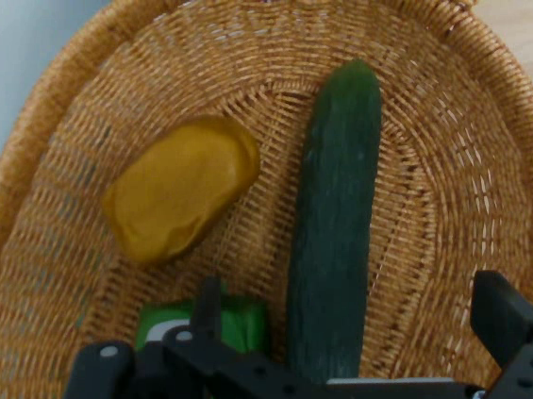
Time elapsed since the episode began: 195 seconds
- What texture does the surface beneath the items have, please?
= A woven, wicker-like texture
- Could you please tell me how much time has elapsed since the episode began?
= 195 seconds have elapsed since the episode began.
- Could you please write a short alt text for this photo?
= A robot gripper hovers over a round basket holding a few items, including a cucumber.
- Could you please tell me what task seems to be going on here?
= The gripper seems to be picking up or placing items in a container.
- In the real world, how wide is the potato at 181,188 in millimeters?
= 51
